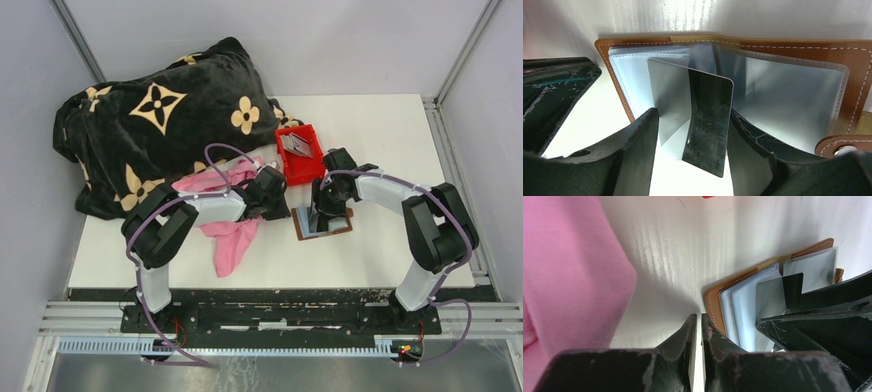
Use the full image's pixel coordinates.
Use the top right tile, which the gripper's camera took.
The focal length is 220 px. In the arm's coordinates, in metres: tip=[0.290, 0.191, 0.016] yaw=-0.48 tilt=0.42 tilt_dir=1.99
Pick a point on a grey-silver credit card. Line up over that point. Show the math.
Grey-silver credit card: pixel (709, 116)
Spot straight below the gripper: (690, 111)
Error right in the picture ≈ 0.016 m
Error up in the picture ≈ 0.007 m (as if seen from straight overhead; perspective puts the point's pixel below the landing spot)
Picture right, in the arm's axes = (cos(yaw), sin(yaw)) = (cos(-0.48), sin(-0.48)) = (0.887, -0.462)
Picture up, in the arm's axes = (-sin(yaw), cos(yaw)) = (0.462, 0.887)
Move = error right × picture right + error up × picture up = 0.016 × (0.887, -0.462) + 0.007 × (0.462, 0.887) = (0.017, -0.001) m
New position = tip + move = (0.290, 0.191) + (0.017, -0.001) = (0.307, 0.190) m
Distance to move = √(0.017² + (-0.001)²) = 0.017 m
Already lined up (within 0.02 m)? 0.017 < 0.02, so yes
